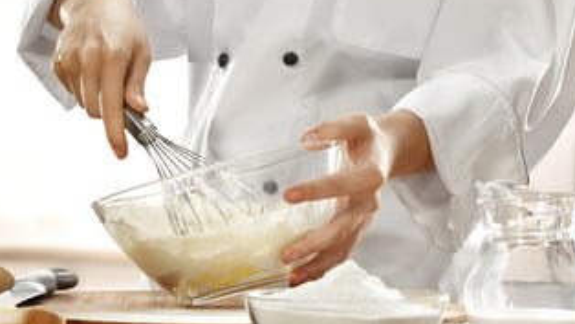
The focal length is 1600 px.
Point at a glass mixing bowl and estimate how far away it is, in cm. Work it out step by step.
Location: (220, 222)
Edge pixels: (125, 251), (341, 167)
Apparent size = √((341 - 125)² + (251 - 167)²) = 232 px
Real size ≈ 18.8 cm
Depth = focal length × real size / apparent size = 1600 × 18.8 / 232 = 129.7 cm
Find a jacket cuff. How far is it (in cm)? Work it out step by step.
Location: (458, 152)
Edge pixels: (438, 248), (475, 75)
Apparent size = √((475 - 438)² + (248 - 75)²) = 177 px
Real size ≈ 15.8 cm
Depth = focal length × real size / apparent size = 1600 × 15.8 / 177 = 142.8 cm
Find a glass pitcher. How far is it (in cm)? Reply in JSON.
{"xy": [539, 268], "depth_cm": 118.7}
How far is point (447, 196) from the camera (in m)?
1.49
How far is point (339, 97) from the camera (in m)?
1.59
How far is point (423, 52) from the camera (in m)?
1.58
